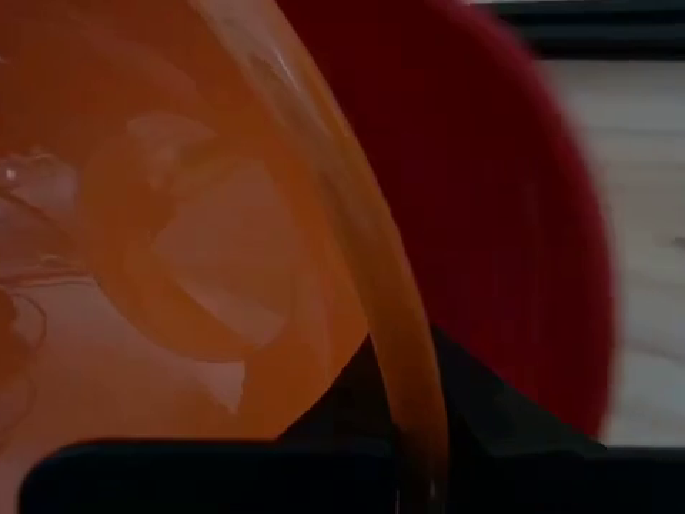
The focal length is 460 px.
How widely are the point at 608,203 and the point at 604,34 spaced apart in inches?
3.15

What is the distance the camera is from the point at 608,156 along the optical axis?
215 millimetres

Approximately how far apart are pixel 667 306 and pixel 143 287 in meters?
0.214

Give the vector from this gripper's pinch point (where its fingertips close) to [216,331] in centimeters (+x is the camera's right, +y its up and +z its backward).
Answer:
(-5.5, -0.5, -4.3)

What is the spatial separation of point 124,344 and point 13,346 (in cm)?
3.7

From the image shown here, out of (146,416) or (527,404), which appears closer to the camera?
(527,404)

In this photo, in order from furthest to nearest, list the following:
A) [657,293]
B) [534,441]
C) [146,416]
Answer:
1. [657,293]
2. [146,416]
3. [534,441]

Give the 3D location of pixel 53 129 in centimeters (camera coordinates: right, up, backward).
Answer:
(-9.2, 4.0, -15.0)

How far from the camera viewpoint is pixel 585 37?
217 mm

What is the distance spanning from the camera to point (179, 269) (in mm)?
152

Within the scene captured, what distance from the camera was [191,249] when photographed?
15.1 centimetres

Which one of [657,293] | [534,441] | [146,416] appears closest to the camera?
[534,441]

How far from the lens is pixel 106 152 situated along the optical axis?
0.497ft

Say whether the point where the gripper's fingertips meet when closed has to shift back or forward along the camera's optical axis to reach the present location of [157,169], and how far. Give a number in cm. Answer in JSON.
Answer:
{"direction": "forward", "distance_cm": 4.2}

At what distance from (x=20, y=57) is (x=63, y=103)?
0.055ft

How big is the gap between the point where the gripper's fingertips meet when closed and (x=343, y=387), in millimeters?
40

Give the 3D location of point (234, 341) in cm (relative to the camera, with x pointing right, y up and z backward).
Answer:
(-3.4, -2.7, -15.0)

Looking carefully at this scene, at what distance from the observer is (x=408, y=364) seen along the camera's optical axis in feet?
0.228

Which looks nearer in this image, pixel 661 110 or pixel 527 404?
pixel 527 404

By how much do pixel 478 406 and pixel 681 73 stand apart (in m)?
0.221

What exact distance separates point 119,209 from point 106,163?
1.5cm

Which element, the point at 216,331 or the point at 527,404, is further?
the point at 216,331

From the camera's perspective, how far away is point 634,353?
20.3 cm

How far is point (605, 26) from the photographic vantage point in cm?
21.5

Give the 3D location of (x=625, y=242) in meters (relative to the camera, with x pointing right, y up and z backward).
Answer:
(0.131, 0.007, -0.208)

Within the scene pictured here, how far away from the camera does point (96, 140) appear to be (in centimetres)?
15.1

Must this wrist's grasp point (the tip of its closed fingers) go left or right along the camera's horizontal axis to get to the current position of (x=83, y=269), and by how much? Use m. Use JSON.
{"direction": "left", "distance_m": 0.100}
